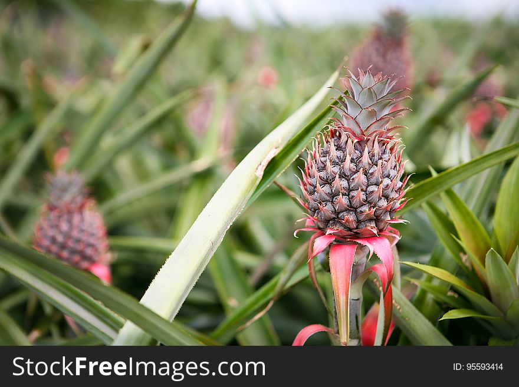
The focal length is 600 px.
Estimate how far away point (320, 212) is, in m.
0.553
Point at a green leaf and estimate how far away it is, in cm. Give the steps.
Pixel: (215, 222)
Endpoints: (125, 342), (335, 71)
Apparent span = √((335 − 125)² + (342 − 71)²) = 343 px
Actual span ≈ 31.5 cm
Distance from the camera = focal length × actual span / apparent span = 600 × 31.5 / 343 = 55.1 cm
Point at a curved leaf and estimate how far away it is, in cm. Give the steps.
Pixel: (460, 288)
Endpoints: (401, 262), (502, 315)
Apparent span = √((502 − 401)² + (315 − 262)²) = 114 px
Actual span ≈ 11.5 cm
Distance from the camera = focal length × actual span / apparent span = 600 × 11.5 / 114 = 60.5 cm
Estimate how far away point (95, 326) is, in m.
0.580
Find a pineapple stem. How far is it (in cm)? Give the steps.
Pixel: (356, 306)
Endpoints: (354, 344), (362, 255)
Apparent span = √((362 − 354)² + (344 − 255)²) = 89 px
Actual span ≈ 9.0 cm
Distance from the camera = focal length × actual span / apparent span = 600 × 9.0 / 89 = 60.7 cm
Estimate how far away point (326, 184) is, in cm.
55.1
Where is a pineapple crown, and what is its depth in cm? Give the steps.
Pixel: (369, 105)
Endpoints: (353, 135), (384, 76)
Apparent span = √((384 − 353)² + (135 − 76)²) = 67 px
Actual span ≈ 6.1 cm
Distance from the camera = focal length × actual span / apparent span = 600 × 6.1 / 67 = 54.6 cm
